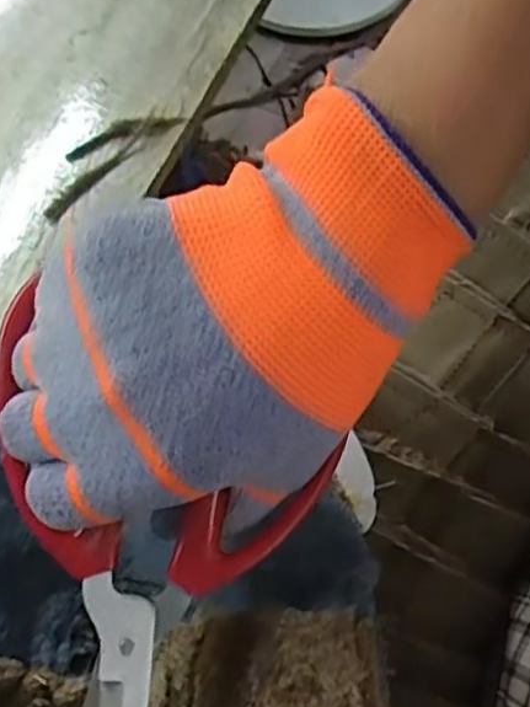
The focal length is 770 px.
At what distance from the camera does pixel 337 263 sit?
192 millimetres

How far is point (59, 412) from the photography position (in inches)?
7.93

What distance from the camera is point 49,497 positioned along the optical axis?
0.689 feet

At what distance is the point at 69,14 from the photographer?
1.937 ft

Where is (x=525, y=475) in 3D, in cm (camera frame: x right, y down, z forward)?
(11.0, 5.1, 31.7)

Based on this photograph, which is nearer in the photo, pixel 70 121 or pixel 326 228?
pixel 326 228

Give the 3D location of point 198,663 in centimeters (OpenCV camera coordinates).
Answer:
(-2.2, 10.3, 25.4)

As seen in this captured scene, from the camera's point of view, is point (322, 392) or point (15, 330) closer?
point (322, 392)

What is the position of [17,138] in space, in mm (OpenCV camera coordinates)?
(-170, -148, 539)

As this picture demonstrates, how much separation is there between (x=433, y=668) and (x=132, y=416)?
18.7 centimetres

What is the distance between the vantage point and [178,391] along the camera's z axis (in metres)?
0.187

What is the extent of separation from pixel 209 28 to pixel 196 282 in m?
0.439

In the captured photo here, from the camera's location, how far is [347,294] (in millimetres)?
192

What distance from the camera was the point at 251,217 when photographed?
194 millimetres

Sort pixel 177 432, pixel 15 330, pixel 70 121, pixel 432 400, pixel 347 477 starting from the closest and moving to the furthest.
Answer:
1. pixel 177 432
2. pixel 15 330
3. pixel 347 477
4. pixel 432 400
5. pixel 70 121

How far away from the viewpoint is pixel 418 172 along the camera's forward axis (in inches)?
7.58

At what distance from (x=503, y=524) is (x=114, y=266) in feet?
0.696

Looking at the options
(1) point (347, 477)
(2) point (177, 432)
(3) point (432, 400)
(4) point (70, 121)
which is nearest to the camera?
(2) point (177, 432)

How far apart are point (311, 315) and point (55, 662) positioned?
6.01 inches

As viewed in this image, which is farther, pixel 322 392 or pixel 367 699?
pixel 367 699

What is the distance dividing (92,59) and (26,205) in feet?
0.422

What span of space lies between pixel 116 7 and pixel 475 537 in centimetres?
47.5

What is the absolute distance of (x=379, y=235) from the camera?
0.633 ft
